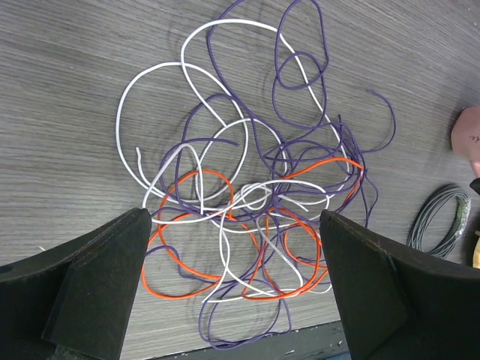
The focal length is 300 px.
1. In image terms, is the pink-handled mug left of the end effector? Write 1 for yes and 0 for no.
0
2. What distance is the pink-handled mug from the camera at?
The range from the camera to the pink-handled mug is 33.3 cm.
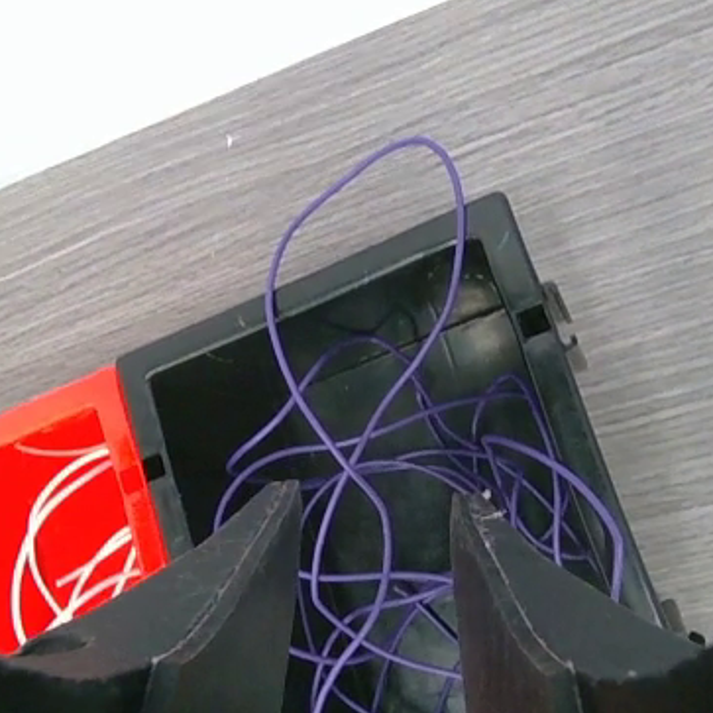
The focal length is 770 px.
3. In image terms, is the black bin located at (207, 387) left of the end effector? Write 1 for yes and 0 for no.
1
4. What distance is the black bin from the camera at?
The range from the camera to the black bin is 22.8 cm.
